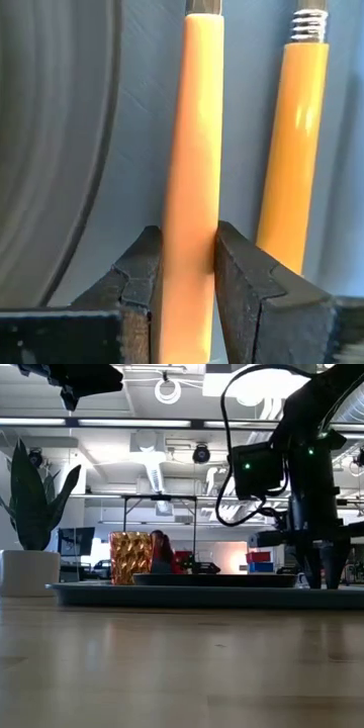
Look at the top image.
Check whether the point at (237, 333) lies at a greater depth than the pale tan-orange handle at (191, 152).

No

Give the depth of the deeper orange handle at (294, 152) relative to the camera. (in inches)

4.4 inches, roughly.

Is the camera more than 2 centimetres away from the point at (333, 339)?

Yes

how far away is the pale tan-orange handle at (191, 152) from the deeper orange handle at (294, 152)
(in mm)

It's about 38 millimetres.

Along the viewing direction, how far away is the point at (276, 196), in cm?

The depth is 11.6 centimetres.

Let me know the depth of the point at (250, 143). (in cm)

Close to 11.5 centimetres.

